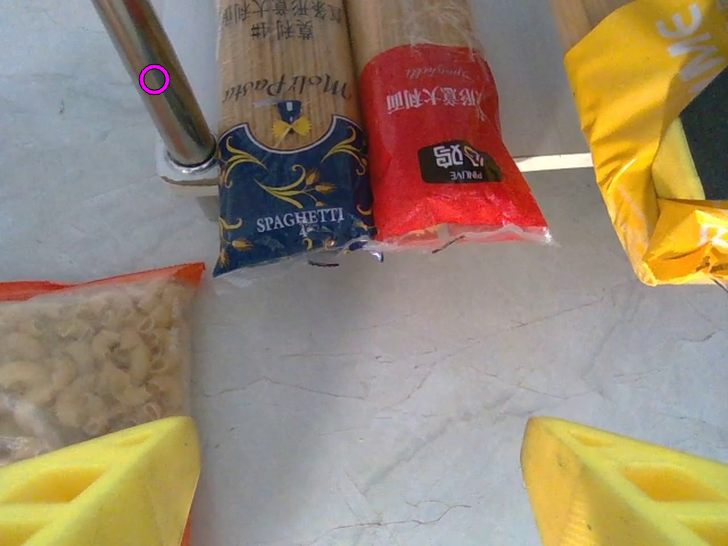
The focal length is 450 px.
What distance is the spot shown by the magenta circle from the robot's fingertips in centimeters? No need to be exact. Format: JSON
{"estimate_cm": 17}
